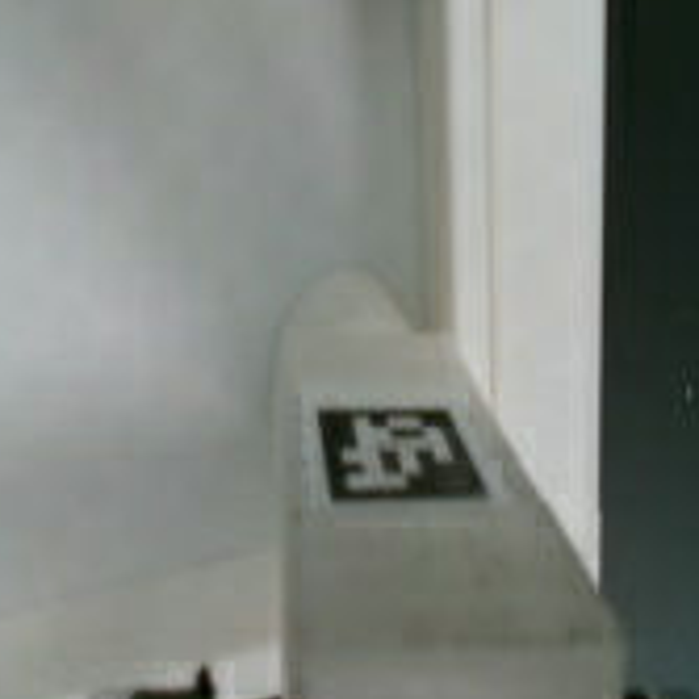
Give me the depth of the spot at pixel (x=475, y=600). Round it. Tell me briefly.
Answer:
Looks like 0.07 m.
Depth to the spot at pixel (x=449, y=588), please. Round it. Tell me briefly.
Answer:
Maybe 0.07 m.
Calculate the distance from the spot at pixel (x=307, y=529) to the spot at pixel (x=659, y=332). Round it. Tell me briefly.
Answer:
I get 0.12 m.
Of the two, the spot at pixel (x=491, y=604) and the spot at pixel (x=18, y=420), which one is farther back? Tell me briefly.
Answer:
My answer is the spot at pixel (x=18, y=420).
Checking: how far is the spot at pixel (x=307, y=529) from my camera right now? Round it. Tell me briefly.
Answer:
Depth: 0.07 m.
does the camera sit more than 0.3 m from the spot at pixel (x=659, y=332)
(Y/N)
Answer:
N
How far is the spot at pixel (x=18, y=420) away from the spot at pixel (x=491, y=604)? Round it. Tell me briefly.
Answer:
Somewhere around 0.12 m.
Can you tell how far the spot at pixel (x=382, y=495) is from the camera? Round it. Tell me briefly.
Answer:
0.08 m.
